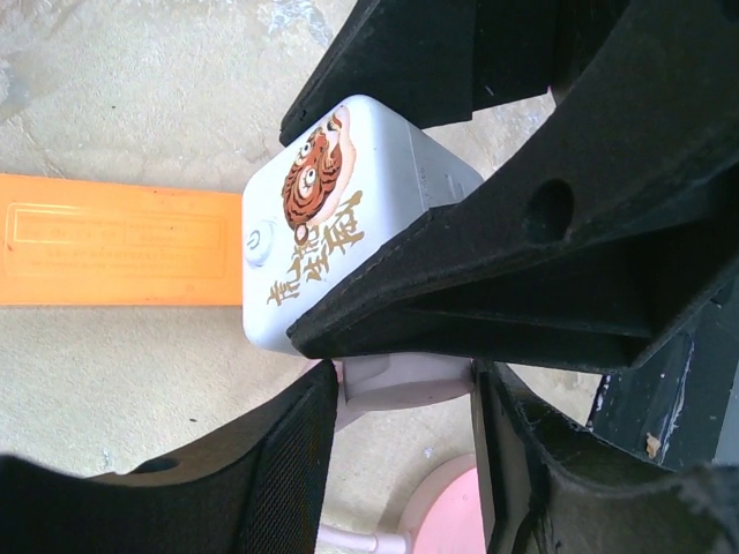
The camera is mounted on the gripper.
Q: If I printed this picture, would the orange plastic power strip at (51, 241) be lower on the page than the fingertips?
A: No.
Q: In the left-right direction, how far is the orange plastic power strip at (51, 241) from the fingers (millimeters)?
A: It's 141 millimeters left.
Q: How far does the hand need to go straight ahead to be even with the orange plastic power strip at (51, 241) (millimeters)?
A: 57 millimeters.
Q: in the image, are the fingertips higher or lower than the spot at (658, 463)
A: The fingertips are higher in the image.
